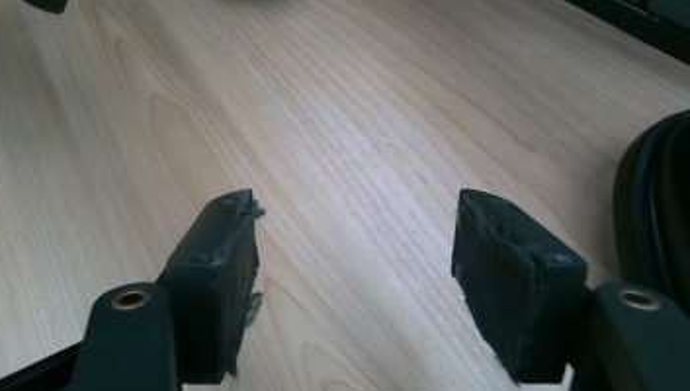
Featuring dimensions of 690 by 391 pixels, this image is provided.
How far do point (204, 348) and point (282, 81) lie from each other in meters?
0.177

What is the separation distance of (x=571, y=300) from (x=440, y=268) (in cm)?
9.9

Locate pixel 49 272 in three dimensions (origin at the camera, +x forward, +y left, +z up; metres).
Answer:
(0.183, 0.134, -0.035)

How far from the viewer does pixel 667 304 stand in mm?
68

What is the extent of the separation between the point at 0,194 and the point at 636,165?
0.923 ft

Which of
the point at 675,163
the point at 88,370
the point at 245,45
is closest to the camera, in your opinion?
the point at 88,370

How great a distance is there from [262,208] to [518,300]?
0.132m

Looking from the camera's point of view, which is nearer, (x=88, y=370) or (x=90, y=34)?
(x=88, y=370)

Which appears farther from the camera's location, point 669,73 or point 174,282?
point 669,73

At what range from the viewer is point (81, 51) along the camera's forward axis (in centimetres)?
25.1

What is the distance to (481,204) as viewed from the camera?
95mm

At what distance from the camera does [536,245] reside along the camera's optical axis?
7.6 centimetres

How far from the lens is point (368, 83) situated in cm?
21.8

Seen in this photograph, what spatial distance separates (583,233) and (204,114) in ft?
0.601

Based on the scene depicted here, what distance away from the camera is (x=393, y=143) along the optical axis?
20.0cm

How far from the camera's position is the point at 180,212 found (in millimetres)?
192

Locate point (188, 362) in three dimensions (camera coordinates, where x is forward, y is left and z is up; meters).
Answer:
(0.071, 0.027, -0.029)

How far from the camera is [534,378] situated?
7.7 cm

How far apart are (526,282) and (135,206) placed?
7.04 inches

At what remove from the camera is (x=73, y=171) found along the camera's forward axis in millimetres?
208

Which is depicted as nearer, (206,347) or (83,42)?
(206,347)

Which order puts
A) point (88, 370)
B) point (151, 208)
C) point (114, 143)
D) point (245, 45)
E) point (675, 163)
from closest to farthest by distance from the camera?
point (88, 370)
point (675, 163)
point (151, 208)
point (114, 143)
point (245, 45)

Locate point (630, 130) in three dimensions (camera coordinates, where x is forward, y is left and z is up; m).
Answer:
(0.194, -0.125, 0.029)
